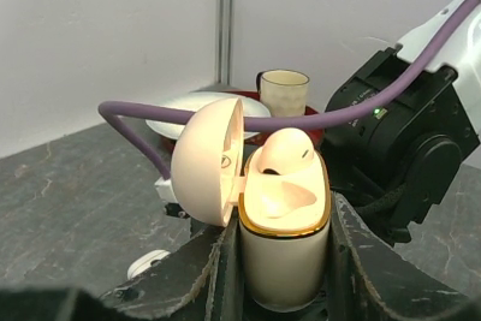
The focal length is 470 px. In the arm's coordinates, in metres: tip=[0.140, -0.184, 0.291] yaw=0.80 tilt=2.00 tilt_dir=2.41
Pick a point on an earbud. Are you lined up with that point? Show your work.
Earbud: pixel (287, 153)
Where the gripper would land if lowered straight down: (287, 205)
Offset right in the image ≈ -0.001 m
Offset up in the image ≈ -0.012 m (measured in the arm's xy plane; from this camera angle, the point appears above the landing spot)
Image right, in the arm's axes = (cos(yaw), sin(yaw)) = (cos(0.80), sin(0.80)) = (0.697, 0.717)
Image up, in the arm's axes = (-sin(yaw), cos(yaw)) = (-0.717, 0.697)
Move = offset right × image right + offset up × image up = -0.001 × (0.697, 0.717) + (-0.012) × (-0.717, 0.697) = (0.008, -0.009) m
Goal = tip + move = (0.140, -0.184) + (0.008, -0.009) = (0.148, -0.193) m
Distance to move = √(0.008² + (-0.009)²) = 0.012 m
Lined up (within 0.02 m)? 0.012 < 0.02, so yes
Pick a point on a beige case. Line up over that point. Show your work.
Beige case: pixel (284, 209)
Where the gripper would land if lowered straight down: (287, 205)
Offset right in the image ≈ -0.001 m
Offset up in the image ≈ -0.030 m
Image right, in the arm's axes = (cos(yaw), sin(yaw)) = (cos(0.80), sin(0.80)) = (0.697, 0.717)
Image up, in the arm's axes = (-sin(yaw), cos(yaw)) = (-0.717, 0.697)
Move = offset right × image right + offset up × image up = -0.001 × (0.697, 0.717) + (-0.030) × (-0.717, 0.697) = (0.021, -0.022) m
Goal = tip + move = (0.140, -0.184) + (0.021, -0.022) = (0.161, -0.206) m
Distance to move = √(0.021² + (-0.022)²) = 0.030 m
Lined up to begin with (within 0.02 m)? 0.030 ≥ 0.02, so no
